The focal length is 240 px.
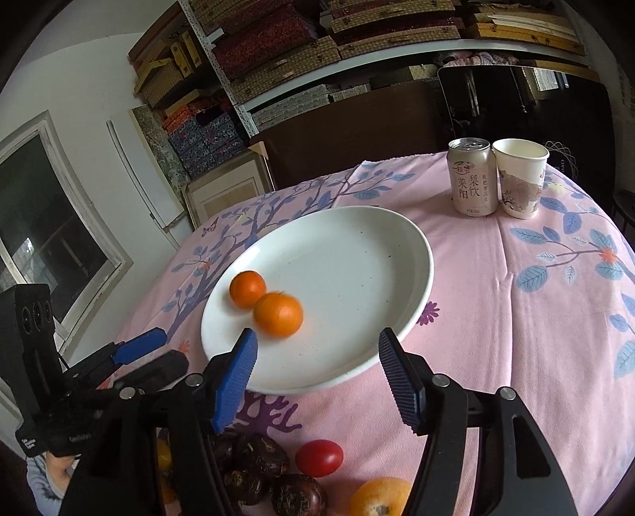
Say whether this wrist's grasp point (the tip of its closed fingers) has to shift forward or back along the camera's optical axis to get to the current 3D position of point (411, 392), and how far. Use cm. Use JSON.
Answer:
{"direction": "back", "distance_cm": 5.8}

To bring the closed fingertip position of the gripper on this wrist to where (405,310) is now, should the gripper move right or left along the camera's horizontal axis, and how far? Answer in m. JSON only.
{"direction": "right", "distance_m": 0.068}

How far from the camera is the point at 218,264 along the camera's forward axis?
1.401ft

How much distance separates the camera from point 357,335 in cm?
20.6

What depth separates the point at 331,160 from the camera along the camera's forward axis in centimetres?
104.3

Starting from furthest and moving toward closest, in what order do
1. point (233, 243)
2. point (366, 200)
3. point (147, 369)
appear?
point (233, 243) → point (366, 200) → point (147, 369)

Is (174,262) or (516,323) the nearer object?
(516,323)

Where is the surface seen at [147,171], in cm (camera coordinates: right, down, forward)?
(-104.1, -60.3, 112.3)

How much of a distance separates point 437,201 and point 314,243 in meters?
0.186

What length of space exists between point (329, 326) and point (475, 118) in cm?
96.6

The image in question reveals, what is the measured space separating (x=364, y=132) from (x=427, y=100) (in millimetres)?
318

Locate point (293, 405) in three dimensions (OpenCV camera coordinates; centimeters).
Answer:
(-2.1, 11.2, 18.1)

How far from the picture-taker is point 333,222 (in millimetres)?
330

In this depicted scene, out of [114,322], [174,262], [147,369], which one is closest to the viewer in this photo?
[147,369]

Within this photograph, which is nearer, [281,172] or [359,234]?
[359,234]

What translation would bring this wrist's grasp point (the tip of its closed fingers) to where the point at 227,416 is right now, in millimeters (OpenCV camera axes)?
(-33, 14, -60)

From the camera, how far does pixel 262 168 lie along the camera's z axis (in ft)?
3.618

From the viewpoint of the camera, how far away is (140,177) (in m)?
1.084

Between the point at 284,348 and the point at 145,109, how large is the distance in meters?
1.743

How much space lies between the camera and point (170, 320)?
352 millimetres

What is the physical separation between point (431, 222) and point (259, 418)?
29.1 cm

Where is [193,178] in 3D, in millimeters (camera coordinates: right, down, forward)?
(-837, -614, 1399)

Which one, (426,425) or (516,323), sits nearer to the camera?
(426,425)

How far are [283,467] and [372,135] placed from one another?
1098 millimetres

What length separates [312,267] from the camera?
0.992ft

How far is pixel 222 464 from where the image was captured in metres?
0.132

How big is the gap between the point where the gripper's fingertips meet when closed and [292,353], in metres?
0.099
